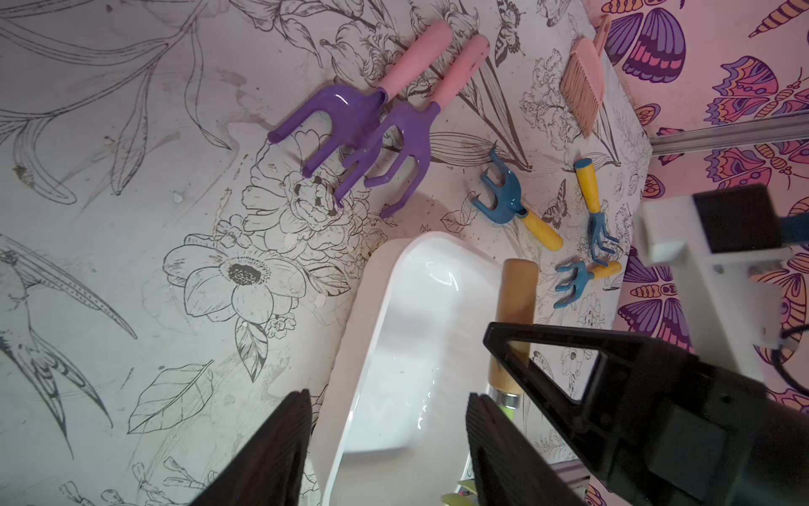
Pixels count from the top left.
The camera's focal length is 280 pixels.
Prompt: Relative to the yellow handle located at <540, 229>, does the wooden handle located at <521, 271> belong to the background or the foreground of the shot?
Response: the foreground

Prompt: If this photo were mirrored horizontally, on which side of the wooden handle located at <521, 271> would the gripper appear, left or right?
Response: right

Prompt: For an observer way out past the yellow handle located at <540, 229> and the wooden handle located at <521, 271>, facing the camera, which would be the foreground object, the yellow handle located at <540, 229> or the wooden handle located at <521, 271>?
Response: the yellow handle

